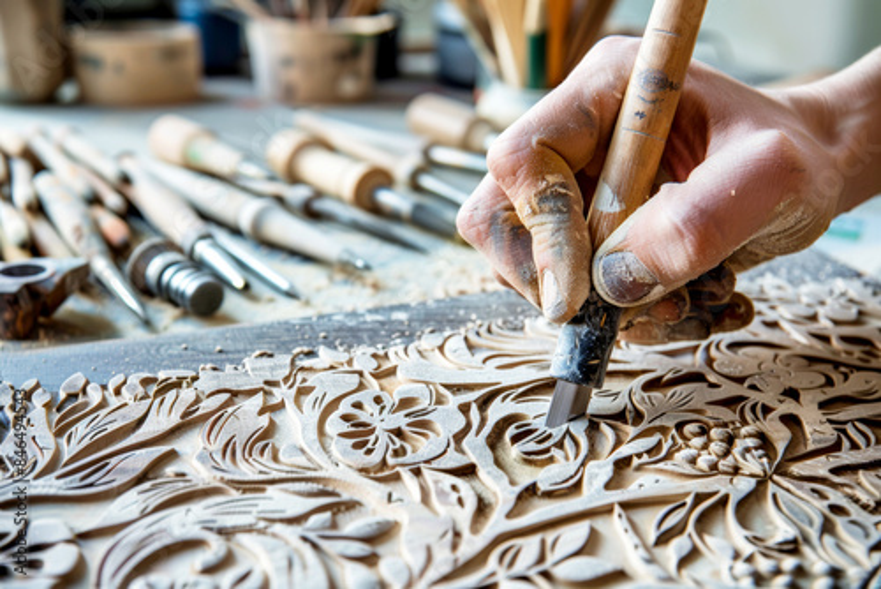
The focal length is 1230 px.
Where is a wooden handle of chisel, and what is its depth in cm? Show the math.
Location: (362, 147)
Edges: (296, 115), (416, 173)
Apparent span = √((416 - 296)² + (173 - 115)²) = 133 px
True span ≈ 9.8 cm
Distance from the camera = focal length × true span / apparent span = 1230 × 9.8 / 133 = 90.6 cm
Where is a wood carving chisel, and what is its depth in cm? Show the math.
Location: (254, 216)
Edges: (145, 164), (369, 267)
Apparent span = √((369 - 145)² + (267 - 164)²) = 247 px
True span ≈ 15.1 cm
Distance from the camera = focal length × true span / apparent span = 1230 × 15.1 / 247 = 75.2 cm
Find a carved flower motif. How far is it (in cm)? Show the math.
Location: (392, 427)
Edges: (332, 434), (464, 420)
Apparent span = √((464 - 332)² + (434 - 420)²) = 133 px
True span ≈ 5.5 cm
Distance from the camera = focal length × true span / apparent span = 1230 × 5.5 / 133 = 50.9 cm
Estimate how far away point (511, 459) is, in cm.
50.3
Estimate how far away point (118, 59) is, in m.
1.102
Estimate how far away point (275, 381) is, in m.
0.552
